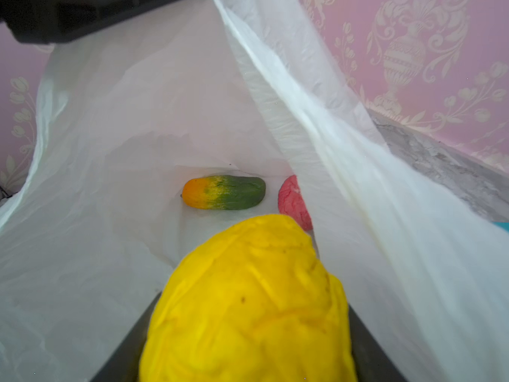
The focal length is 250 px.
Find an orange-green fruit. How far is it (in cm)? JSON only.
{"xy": [218, 191], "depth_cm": 36.8}
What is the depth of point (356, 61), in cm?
62.6
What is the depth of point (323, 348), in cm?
6.3
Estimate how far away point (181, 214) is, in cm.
39.7
